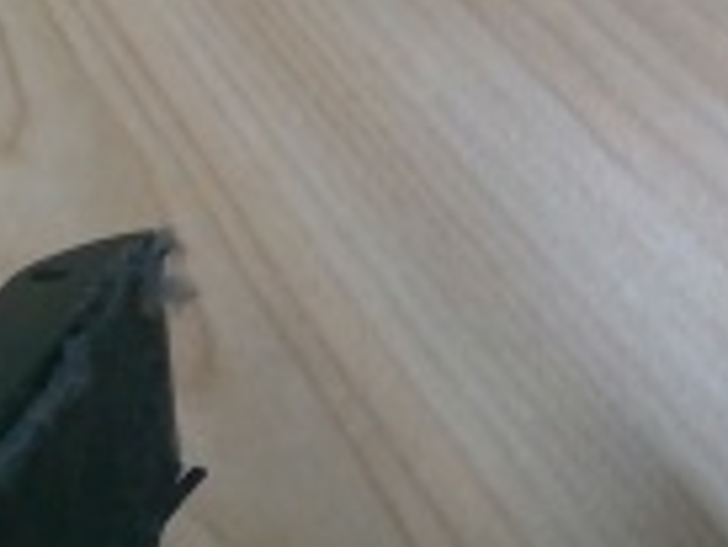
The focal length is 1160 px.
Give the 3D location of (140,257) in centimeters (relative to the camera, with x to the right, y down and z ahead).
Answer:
(-1.7, -0.1, 9.2)

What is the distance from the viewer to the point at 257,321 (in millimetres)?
133

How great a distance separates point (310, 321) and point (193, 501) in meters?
0.02

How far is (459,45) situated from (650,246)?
36mm

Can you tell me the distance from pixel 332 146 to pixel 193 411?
3.6 centimetres

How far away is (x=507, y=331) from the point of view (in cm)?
13.3

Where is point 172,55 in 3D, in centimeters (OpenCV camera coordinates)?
(-2.3, -2.7, 14.5)

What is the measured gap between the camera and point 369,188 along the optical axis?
0.457 ft

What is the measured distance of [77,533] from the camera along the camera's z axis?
79mm

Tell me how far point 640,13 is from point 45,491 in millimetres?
105

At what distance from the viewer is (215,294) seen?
134mm

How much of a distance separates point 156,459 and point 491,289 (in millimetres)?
53

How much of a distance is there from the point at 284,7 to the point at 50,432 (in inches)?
3.39

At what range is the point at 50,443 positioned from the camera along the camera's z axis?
74 millimetres

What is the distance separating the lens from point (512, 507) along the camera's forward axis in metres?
0.13

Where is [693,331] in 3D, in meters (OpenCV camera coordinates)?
(0.039, 0.007, 0.134)

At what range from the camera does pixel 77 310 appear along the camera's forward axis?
8.3 cm

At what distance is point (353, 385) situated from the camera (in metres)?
0.13
